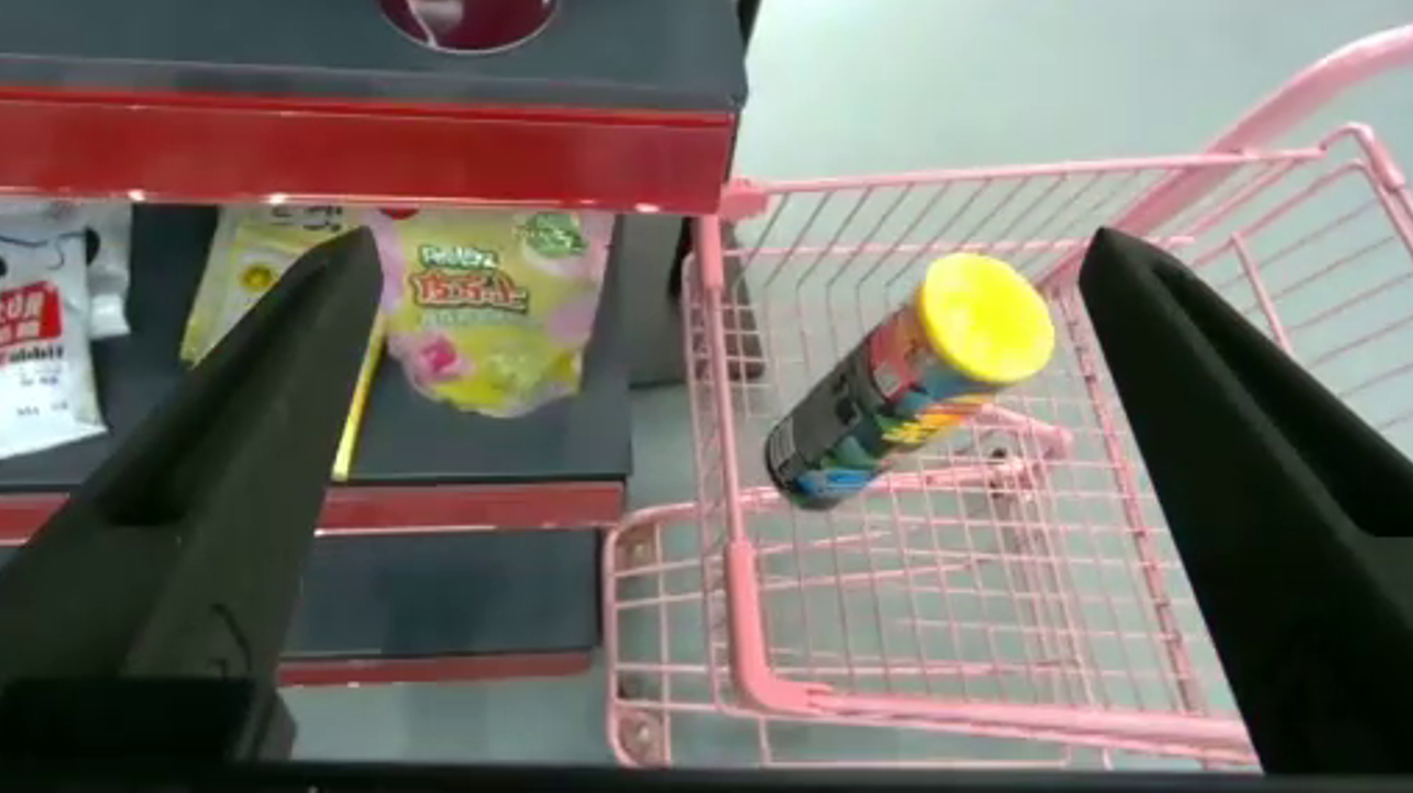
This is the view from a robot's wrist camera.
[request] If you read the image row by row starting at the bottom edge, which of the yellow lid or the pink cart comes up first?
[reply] the pink cart
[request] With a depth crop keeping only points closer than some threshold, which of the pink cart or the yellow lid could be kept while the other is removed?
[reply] the yellow lid
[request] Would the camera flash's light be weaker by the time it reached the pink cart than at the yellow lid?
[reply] yes
